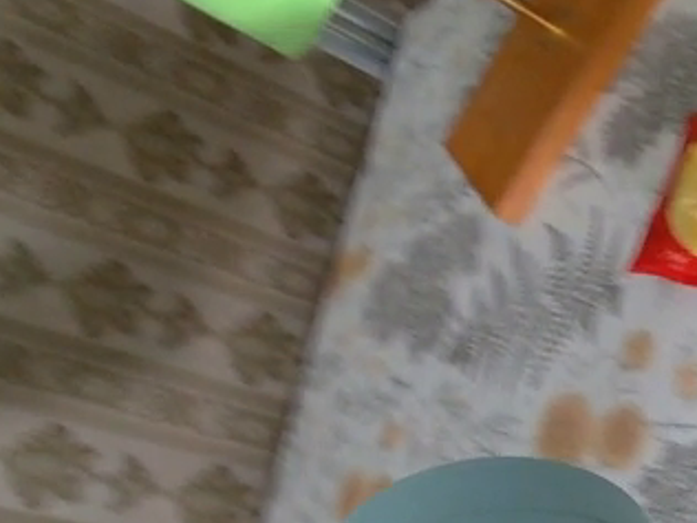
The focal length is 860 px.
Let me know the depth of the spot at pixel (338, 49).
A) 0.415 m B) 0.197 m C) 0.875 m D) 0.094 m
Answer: C)
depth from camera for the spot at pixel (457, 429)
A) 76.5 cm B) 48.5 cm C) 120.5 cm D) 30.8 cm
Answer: B)
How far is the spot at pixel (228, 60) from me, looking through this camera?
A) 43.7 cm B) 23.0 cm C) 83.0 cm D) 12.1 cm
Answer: C)
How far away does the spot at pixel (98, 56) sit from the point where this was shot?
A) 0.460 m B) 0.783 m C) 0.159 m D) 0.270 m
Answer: B)
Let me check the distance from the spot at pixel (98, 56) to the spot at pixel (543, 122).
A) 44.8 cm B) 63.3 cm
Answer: A)
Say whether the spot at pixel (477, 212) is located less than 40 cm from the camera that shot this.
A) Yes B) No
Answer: B)
